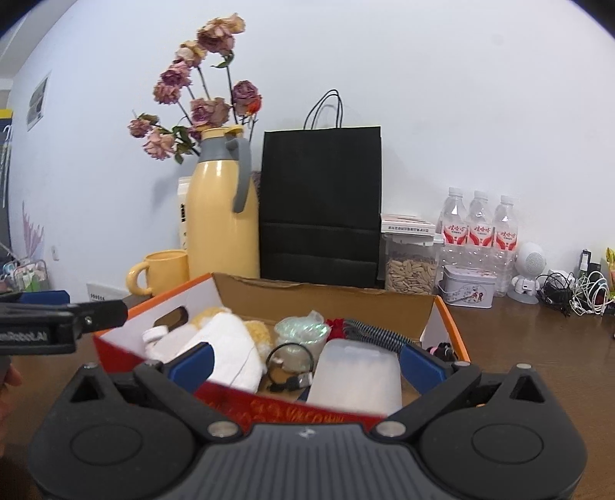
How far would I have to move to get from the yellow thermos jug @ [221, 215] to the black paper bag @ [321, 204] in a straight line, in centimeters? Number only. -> 19.9
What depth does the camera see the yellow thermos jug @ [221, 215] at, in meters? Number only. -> 0.459
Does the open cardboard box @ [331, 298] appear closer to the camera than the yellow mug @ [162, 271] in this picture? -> yes
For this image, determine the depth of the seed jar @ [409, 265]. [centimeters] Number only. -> 50.9
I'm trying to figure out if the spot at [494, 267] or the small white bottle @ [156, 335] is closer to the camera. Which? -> small white bottle @ [156, 335]
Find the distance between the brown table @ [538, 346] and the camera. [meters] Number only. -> 0.326
